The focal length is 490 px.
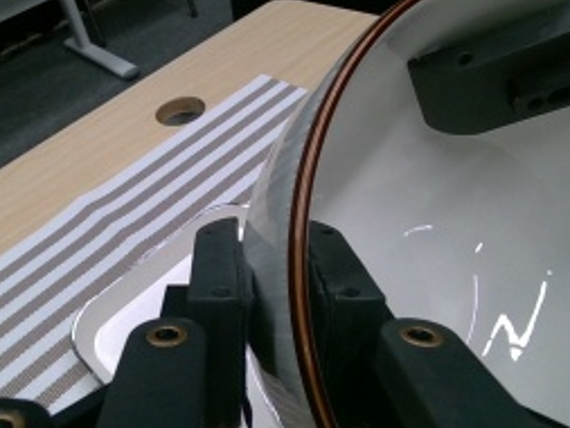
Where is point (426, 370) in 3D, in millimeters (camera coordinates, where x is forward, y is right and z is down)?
(60, 17, 19)

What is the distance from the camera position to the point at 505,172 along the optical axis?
0.528 ft

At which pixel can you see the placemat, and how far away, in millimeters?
(5, 314), 311 millimeters

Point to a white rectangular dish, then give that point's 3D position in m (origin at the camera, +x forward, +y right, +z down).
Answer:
(122, 309), at (0.304, -0.105, 0.062)

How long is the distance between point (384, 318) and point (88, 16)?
94.19 inches

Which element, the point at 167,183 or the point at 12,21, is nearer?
the point at 167,183

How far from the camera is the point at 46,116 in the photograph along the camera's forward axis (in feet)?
5.669

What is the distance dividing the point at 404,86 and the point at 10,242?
35.2 centimetres

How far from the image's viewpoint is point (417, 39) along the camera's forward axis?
0.100 m

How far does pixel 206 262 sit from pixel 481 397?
47 mm

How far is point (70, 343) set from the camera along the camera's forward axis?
0.271 metres

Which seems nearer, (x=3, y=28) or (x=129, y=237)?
(x=129, y=237)

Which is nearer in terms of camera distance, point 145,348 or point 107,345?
point 145,348

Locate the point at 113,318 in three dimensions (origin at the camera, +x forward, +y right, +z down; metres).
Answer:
(0.300, -0.110, 0.067)

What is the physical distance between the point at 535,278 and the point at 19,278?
0.322 metres

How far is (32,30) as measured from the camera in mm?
2119

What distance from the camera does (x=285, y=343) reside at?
0.241 ft

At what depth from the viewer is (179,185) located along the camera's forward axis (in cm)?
39.2

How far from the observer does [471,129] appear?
0.350 ft
